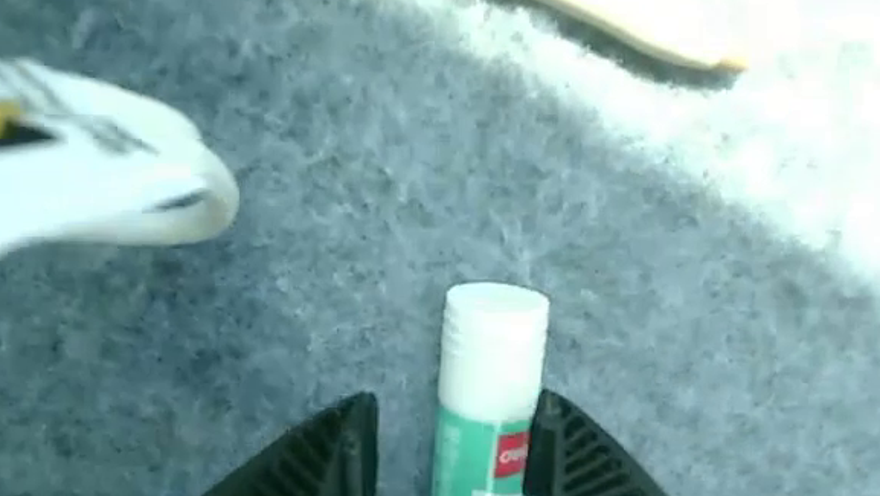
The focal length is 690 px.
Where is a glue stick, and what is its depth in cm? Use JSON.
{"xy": [493, 339], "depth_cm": 12.6}
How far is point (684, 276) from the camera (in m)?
0.140
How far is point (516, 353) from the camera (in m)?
0.127
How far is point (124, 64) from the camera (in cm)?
13.1
